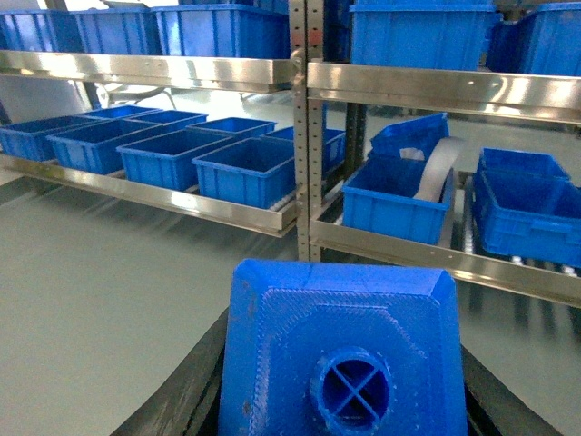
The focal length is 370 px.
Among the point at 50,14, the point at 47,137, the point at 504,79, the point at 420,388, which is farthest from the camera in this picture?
the point at 47,137

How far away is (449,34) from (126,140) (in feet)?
5.34

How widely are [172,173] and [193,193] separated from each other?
134mm

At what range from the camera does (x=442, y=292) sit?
68 millimetres

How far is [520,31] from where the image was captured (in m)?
1.05

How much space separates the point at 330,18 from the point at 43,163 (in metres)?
1.73

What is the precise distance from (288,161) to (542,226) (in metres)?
0.94

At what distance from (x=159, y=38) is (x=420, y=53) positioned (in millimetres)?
961

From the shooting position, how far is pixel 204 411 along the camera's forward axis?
6.5 centimetres

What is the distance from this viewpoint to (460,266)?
1.20m

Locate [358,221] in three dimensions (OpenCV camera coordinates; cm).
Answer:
(21.5, -2.2, 131.0)

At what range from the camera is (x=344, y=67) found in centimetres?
102.9

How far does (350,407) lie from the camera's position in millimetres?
65

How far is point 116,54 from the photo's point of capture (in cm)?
140.8

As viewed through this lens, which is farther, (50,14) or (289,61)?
(50,14)

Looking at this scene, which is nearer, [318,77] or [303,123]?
[318,77]

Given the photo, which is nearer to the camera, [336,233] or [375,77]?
[375,77]

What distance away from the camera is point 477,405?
0.07 meters

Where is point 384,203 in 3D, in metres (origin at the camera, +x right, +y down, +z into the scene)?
(0.291, -0.079, 1.235)

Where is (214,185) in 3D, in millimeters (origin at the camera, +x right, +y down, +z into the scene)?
(-353, -177, 1553)

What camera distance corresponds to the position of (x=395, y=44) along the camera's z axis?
974mm

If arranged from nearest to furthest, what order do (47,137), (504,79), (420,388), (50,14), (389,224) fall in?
(420,388) < (504,79) < (389,224) < (50,14) < (47,137)
